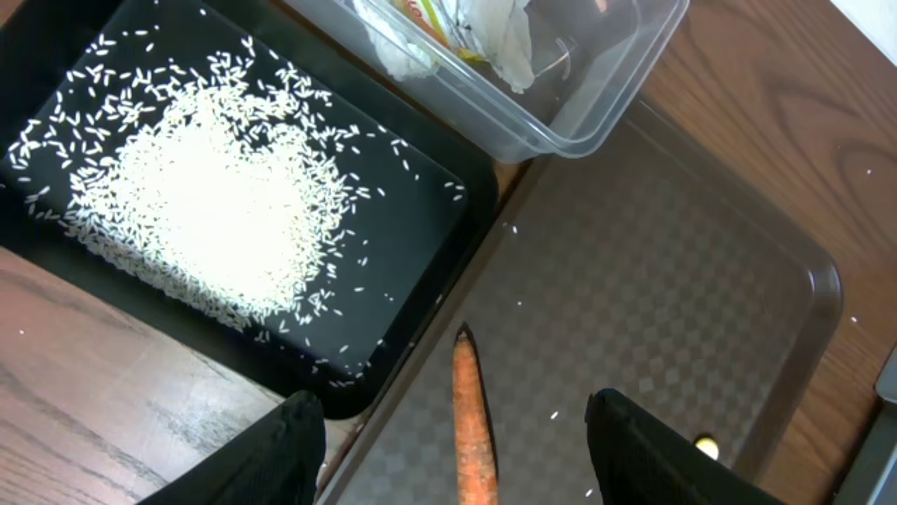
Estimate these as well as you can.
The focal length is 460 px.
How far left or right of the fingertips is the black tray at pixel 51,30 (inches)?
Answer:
Left by 8.8 inches
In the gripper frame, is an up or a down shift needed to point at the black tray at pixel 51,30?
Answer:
Up
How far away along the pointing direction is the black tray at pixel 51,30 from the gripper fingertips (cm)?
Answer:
About 21.1 centimeters
